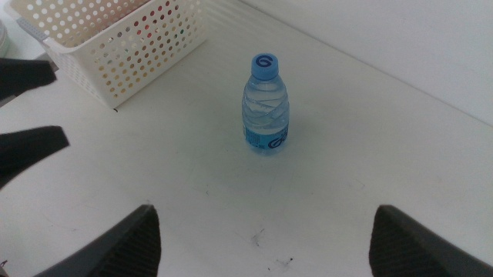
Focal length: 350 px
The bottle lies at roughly 17.3 in from the camera.
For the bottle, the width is 2.4 in.
